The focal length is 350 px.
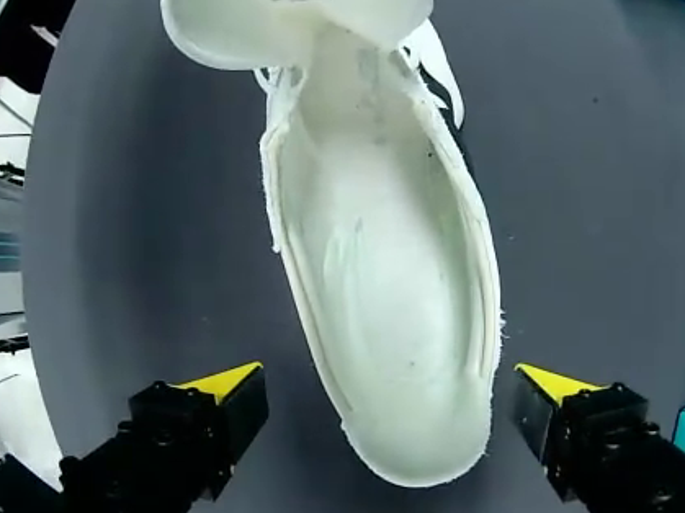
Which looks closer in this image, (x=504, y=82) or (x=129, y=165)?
(x=504, y=82)

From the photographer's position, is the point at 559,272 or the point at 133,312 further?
the point at 133,312

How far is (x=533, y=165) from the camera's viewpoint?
0.619 ft

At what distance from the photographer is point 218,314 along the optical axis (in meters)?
0.222

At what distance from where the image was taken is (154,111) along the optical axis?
0.239 meters

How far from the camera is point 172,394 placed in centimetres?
7.9

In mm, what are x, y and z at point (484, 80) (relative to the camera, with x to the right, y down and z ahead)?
(92, -119, 195)

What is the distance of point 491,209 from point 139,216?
25.5cm

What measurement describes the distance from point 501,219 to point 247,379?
0.168 metres

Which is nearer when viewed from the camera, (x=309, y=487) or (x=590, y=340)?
(x=590, y=340)

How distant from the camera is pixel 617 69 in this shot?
0.573ft

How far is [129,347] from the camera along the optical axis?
238 millimetres

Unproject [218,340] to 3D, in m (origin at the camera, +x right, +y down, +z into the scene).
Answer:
(-0.087, 0.058, 0.222)

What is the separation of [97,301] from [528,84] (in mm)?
383

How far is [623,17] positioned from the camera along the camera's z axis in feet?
0.558

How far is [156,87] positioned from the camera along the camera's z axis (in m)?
0.240

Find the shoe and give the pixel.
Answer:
(376, 254)

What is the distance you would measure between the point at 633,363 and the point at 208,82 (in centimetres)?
38.4
